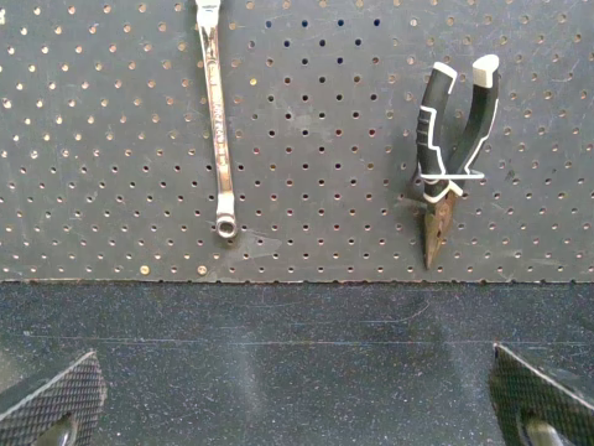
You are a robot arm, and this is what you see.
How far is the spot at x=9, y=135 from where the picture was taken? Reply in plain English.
Somewhere near 319 millimetres.
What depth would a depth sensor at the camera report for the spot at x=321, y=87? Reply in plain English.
303 millimetres.
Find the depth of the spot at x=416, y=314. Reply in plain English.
Somewhere near 328 millimetres.
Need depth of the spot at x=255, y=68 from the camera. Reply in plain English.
Around 300 millimetres.
